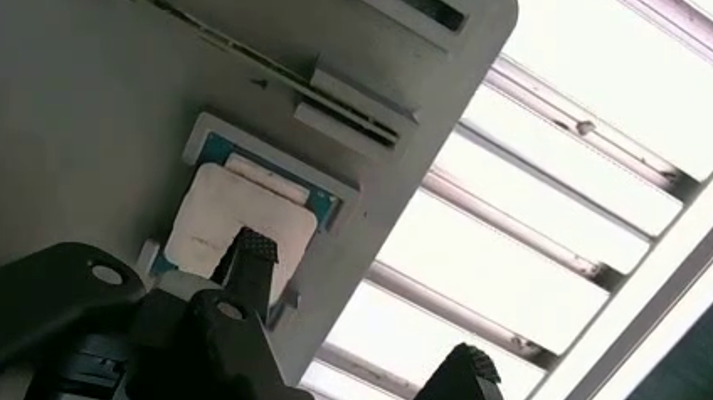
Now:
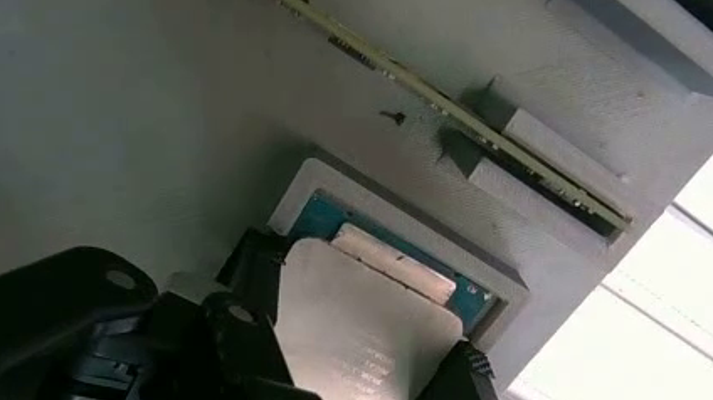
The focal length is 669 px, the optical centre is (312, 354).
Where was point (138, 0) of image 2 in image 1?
[86, 21]
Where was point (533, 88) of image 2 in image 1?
[346, 56]
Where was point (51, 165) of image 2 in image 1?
[41, 133]
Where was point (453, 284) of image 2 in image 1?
[308, 191]
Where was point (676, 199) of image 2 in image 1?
[465, 124]
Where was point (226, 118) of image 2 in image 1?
[150, 93]
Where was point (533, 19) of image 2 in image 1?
[338, 11]
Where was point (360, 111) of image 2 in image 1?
[236, 81]
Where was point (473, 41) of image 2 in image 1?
[302, 29]
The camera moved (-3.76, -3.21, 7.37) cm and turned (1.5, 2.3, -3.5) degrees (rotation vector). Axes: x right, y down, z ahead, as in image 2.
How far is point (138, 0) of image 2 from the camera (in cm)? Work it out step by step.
Same point in image 1: (86, 21)
Lens distortion: small
Corrected for the turn = (86, 21) rotated by (-1.5, -2.3, 3.5) degrees = (79, 24)
Shift in x = 79 - 138 = -59 px
Pixels from centre = 79 - 312 = -233 px
Depth = (focal length × move right - pixels from centre × move ahead) / shift = (669 × (-3.76) - (-233) × 7.37) / (-59) = (-2515.44 - (-1717.21)) / (-59) = -798.23 / (-59) = 13.5 cm
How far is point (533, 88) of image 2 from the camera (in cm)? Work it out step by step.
Same point in image 1: (346, 56)
Lens distortion: small
Corrected for the turn = (346, 56) rotated by (-1.5, -2.3, 3.5) degrees = (336, 79)
Shift in x = 336 - 533 = -197 px
Pixels from centre = 336 - 312 = 24 px
Depth = (focal length × move right - pixels from centre × move ahead) / shift = (669 × (-3.76) - 24 × 7.37) / (-197) = (-2515.44 - 176.88) / (-197) = -2692.32 / (-197) = 13.7 cm
